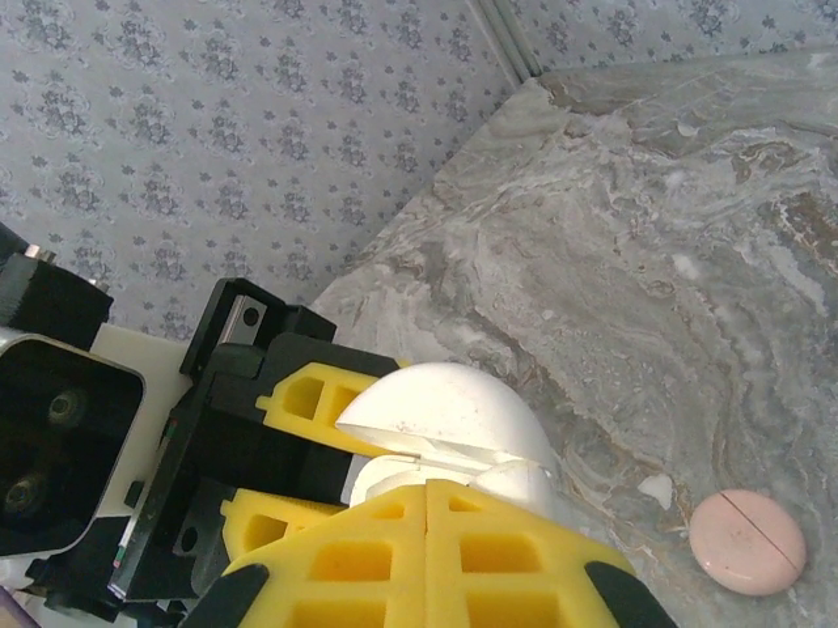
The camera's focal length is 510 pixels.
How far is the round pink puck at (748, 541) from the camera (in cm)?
25.0
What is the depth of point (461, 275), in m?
0.560
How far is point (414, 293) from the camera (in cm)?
59.1
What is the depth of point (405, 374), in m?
0.104
